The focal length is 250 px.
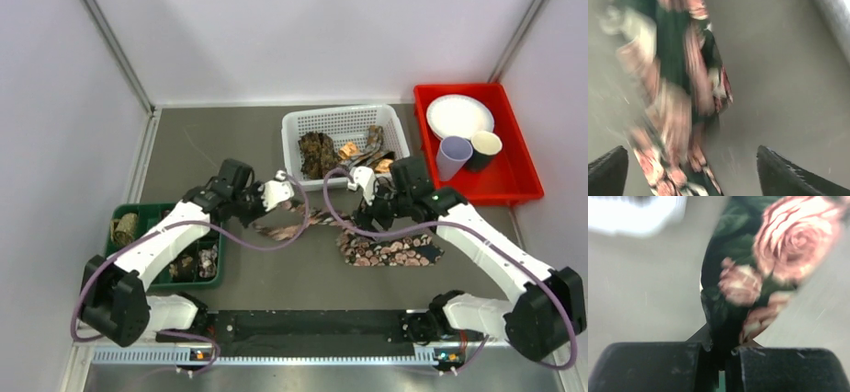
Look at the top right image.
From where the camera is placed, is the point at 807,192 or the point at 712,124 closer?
the point at 807,192

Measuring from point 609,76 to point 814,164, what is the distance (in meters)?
0.241

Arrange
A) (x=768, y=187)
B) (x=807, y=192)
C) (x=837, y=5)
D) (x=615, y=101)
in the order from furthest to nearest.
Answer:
(x=615, y=101) → (x=837, y=5) → (x=768, y=187) → (x=807, y=192)

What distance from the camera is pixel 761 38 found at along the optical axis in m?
0.277

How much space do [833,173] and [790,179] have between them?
0.688ft

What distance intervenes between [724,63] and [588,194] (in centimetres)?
20.7

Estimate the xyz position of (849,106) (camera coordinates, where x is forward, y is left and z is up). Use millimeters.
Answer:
(281, -139, -10)

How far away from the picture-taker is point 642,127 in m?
0.268

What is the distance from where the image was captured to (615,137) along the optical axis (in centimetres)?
26.6

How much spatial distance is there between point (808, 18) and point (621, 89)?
0.211 m

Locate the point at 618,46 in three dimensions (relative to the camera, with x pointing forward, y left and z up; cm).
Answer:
(26.8, 10.7, 5.5)

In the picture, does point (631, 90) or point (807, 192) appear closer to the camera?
point (807, 192)

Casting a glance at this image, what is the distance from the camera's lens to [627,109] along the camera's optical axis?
10.53 inches

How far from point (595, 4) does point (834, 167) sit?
312 millimetres

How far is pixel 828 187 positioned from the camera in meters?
0.091

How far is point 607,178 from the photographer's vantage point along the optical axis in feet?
0.351

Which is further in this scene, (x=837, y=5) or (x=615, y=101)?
(x=615, y=101)

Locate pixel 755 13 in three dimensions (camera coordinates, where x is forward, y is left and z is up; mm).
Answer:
(277, -38, 89)

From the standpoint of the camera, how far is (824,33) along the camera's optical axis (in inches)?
11.04

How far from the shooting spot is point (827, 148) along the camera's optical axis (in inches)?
10.98

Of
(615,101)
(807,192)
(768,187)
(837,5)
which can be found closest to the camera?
(807,192)

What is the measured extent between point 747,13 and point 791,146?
0.149 metres

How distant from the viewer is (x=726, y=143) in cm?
27.3
